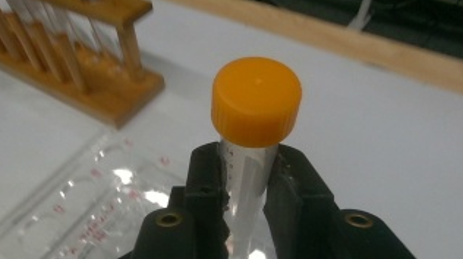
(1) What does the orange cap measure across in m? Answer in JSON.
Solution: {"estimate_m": 0.016}
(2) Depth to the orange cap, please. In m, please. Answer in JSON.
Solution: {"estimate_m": 0.059}
